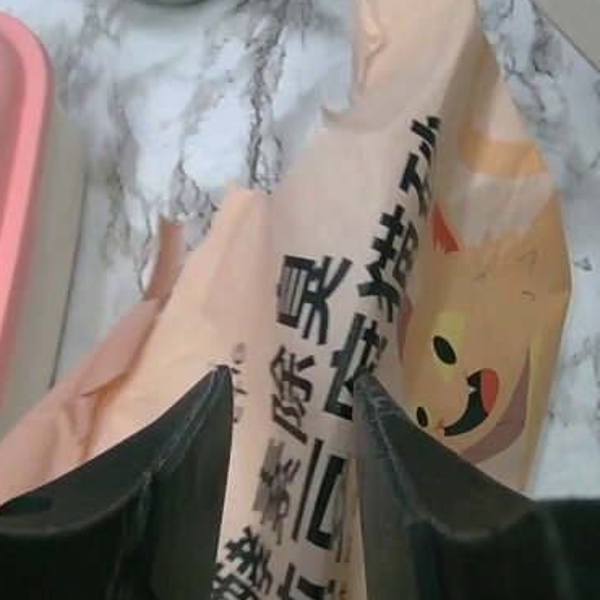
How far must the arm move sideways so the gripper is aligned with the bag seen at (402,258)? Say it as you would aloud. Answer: right three centimetres
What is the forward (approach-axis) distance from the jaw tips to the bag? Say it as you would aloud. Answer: three centimetres
